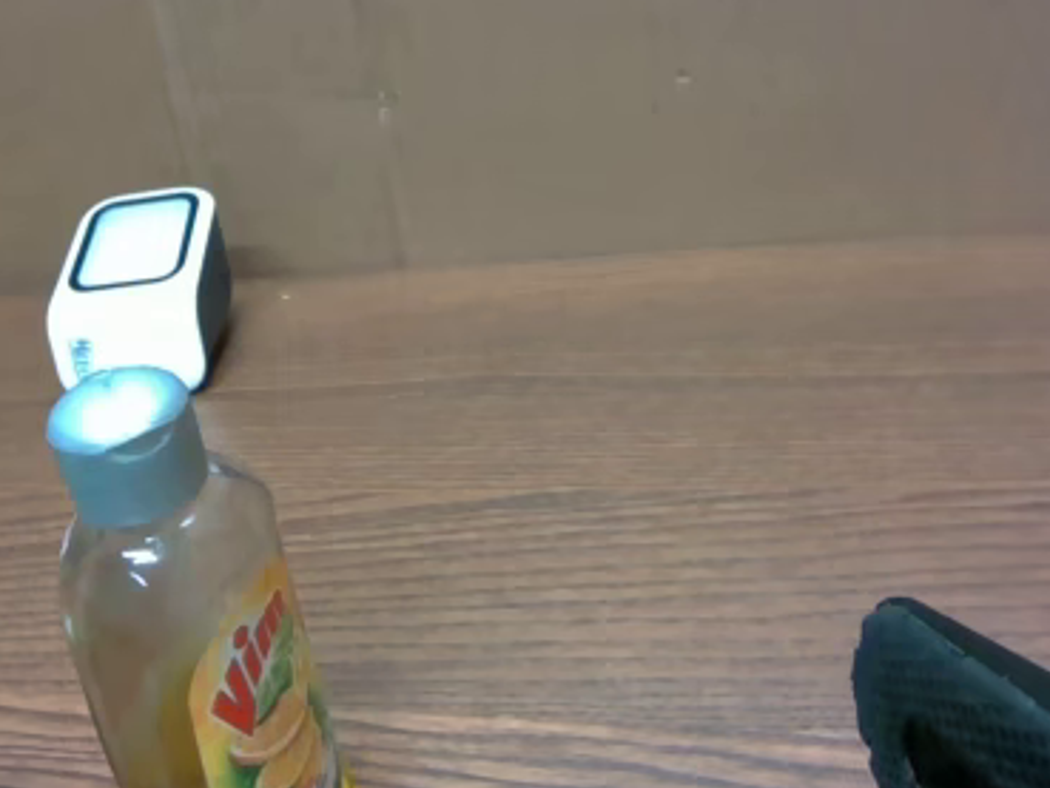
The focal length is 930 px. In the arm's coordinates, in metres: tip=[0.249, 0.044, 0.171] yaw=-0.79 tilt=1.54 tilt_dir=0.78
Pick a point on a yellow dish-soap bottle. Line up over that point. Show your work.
Yellow dish-soap bottle: pixel (200, 624)
Going straight down, the gripper lands: below the image
Gap right in the image: about -0.063 m
Gap up in the image: about 0.089 m
Image right, in the arm's axes = (cos(yaw), sin(yaw)) = (cos(-0.79), sin(-0.79)) = (0.704, -0.710)
Image up, in the arm's axes = (-sin(yaw), cos(yaw)) = (0.710, 0.704)
Move = gap right * image right + gap up * image up = -0.063 * (0.704, -0.710) + 0.089 * (0.710, 0.704) = (0.019, 0.107) m
Target = tip + move = (0.249, 0.044) + (0.019, 0.107) = (0.268, 0.151) m
Length of the move = sqrt(0.019^2 + 0.107^2) = 0.109 m
Lined up before the move (within 0.02 m)? 0.109 >= 0.02, so no
